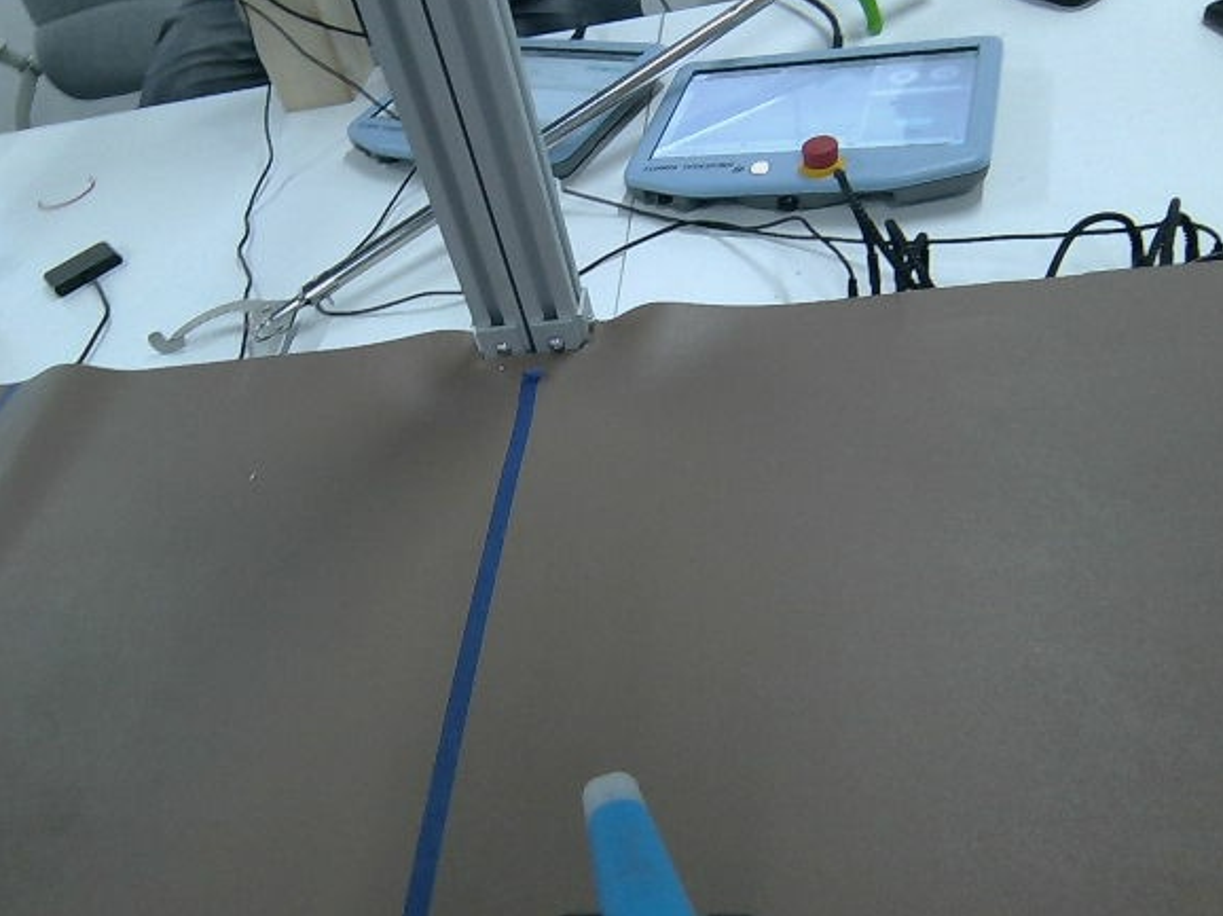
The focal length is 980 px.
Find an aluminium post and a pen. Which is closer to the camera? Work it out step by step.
Aluminium post: pixel (498, 189), depth ≈ 50.8 cm
Pen: pixel (635, 868), depth ≈ 17.5 cm
Compare the depths: 17.5 < 50.8
Closer to the camera: pen
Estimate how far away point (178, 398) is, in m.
0.644
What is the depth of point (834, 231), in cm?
77.6
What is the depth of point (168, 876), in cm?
40.5
